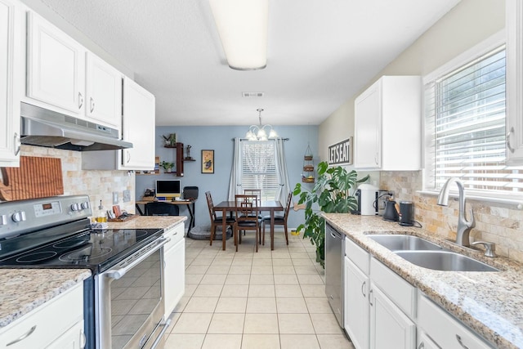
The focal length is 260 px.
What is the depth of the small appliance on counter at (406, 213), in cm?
212.9
